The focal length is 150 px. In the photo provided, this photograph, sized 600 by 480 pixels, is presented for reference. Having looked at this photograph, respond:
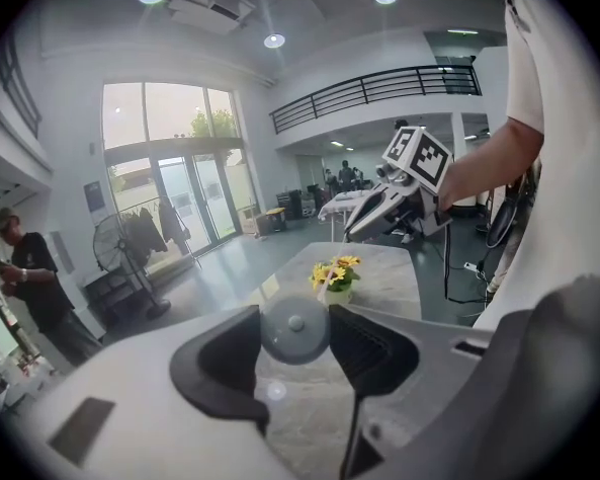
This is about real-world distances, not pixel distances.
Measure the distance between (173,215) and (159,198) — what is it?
1.427 ft

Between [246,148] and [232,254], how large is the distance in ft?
10.614

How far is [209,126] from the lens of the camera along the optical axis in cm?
304.2

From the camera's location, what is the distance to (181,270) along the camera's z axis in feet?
8.798

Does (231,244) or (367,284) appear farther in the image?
(231,244)

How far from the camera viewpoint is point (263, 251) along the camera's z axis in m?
3.043

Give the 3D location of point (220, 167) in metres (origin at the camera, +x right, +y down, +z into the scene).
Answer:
(-2.124, -1.924, 3.514)

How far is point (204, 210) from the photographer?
130.59 inches

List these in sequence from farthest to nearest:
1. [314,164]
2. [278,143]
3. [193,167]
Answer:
1. [314,164]
2. [278,143]
3. [193,167]

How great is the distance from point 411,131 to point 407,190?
8.6 centimetres

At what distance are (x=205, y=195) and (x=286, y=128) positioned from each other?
346.9 centimetres

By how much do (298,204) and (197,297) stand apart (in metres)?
3.886

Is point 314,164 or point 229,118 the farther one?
point 314,164

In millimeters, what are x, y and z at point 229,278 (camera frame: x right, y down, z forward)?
(-1132, 635, 2278)

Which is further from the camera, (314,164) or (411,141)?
(314,164)

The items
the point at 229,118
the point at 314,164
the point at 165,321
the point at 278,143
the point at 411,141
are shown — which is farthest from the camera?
the point at 314,164

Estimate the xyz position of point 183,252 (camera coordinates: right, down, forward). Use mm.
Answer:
(-2583, 305, 2884)

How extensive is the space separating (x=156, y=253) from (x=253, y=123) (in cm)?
449.1

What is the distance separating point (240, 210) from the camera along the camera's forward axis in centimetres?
419.3

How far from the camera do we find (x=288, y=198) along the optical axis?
452.0cm

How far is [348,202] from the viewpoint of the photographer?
2.097m

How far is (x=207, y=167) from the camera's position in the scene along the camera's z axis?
3233 mm

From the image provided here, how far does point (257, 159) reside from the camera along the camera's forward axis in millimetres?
4241
